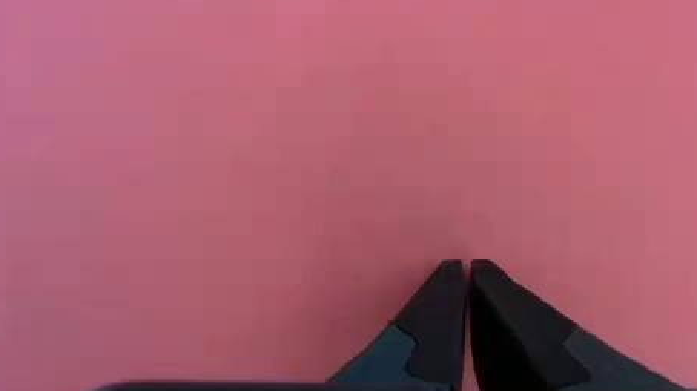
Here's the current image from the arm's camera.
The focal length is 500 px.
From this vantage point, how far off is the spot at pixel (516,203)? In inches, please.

3.9 in.

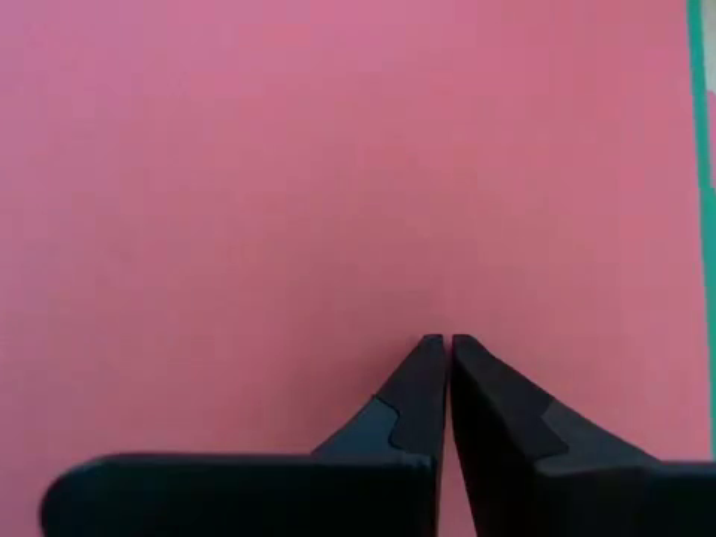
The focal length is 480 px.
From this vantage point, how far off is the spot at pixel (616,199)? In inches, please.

4.2 in.

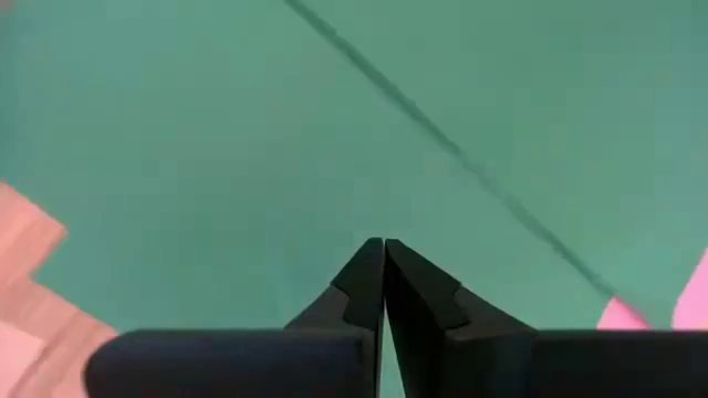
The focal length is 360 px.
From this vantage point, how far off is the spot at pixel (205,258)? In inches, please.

5.9 in.

